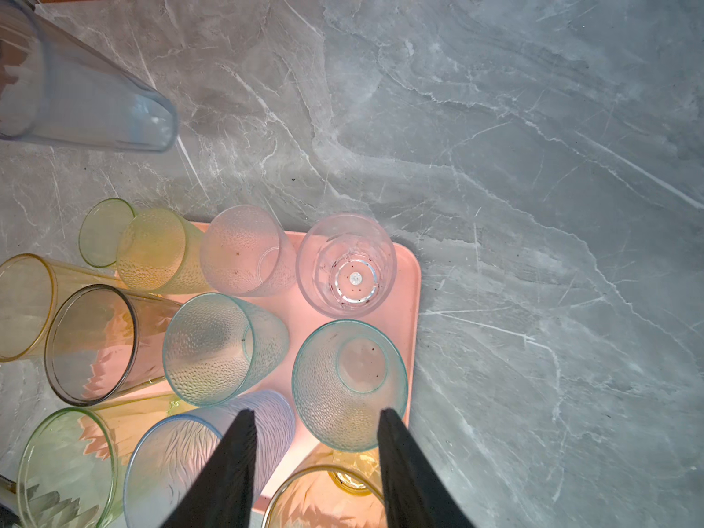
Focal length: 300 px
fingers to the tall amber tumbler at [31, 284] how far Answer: About 302 millimetres
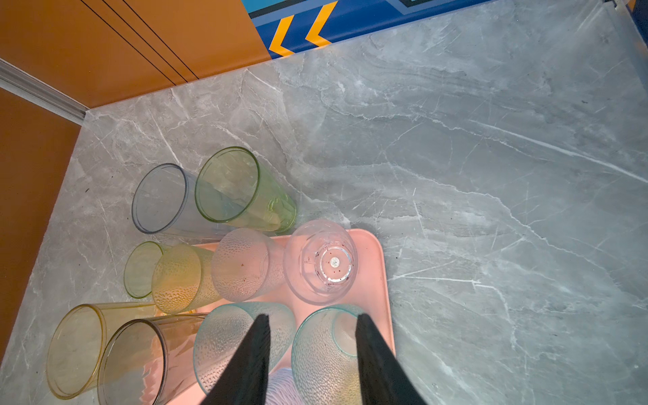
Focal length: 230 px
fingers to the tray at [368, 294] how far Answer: About 230 millimetres
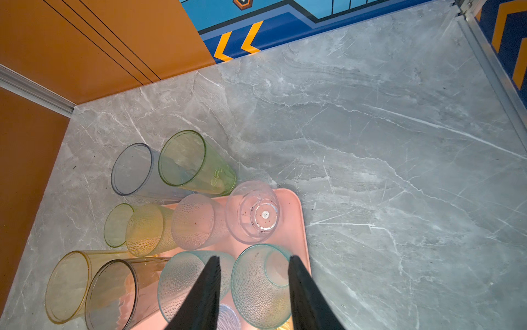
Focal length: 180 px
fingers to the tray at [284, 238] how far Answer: About 248 millimetres
